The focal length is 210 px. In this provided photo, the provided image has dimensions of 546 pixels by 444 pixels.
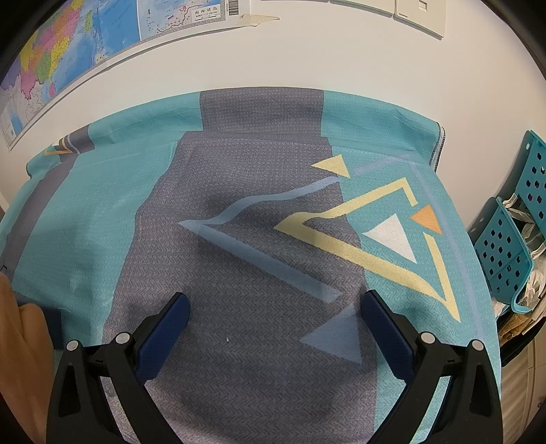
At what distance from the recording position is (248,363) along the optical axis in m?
0.09

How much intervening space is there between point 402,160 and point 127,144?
373mm

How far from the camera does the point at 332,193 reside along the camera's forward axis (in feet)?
0.53

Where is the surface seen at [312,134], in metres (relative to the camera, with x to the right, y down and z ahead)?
(0.052, -0.137, 0.257)

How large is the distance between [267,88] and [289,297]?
255mm

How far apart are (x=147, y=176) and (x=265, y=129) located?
16.5 centimetres

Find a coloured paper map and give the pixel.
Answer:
(68, 38)

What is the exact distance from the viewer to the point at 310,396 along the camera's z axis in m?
0.08

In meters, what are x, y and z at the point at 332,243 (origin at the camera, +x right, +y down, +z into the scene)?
(0.036, 0.004, 0.127)

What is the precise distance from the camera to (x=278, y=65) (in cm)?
20.7

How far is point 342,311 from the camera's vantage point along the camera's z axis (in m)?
0.11

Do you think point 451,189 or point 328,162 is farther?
point 451,189

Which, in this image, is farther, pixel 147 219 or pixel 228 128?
pixel 228 128

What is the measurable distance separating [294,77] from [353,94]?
8.4 cm

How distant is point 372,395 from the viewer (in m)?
0.08

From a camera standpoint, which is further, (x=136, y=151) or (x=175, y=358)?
(x=136, y=151)

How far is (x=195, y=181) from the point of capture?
0.559 ft

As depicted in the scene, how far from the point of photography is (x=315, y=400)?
7.8 cm
